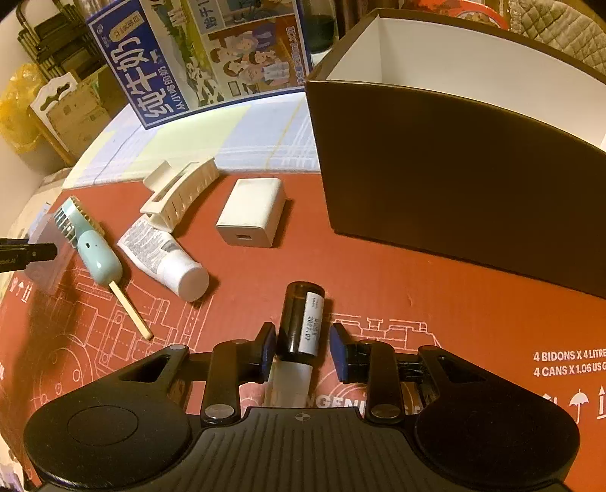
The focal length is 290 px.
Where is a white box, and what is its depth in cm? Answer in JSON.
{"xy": [249, 219], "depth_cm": 20.1}
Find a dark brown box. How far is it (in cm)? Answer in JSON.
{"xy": [459, 137], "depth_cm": 10.3}
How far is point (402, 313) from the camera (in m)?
0.170
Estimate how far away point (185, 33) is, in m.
0.246
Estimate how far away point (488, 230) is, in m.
0.143
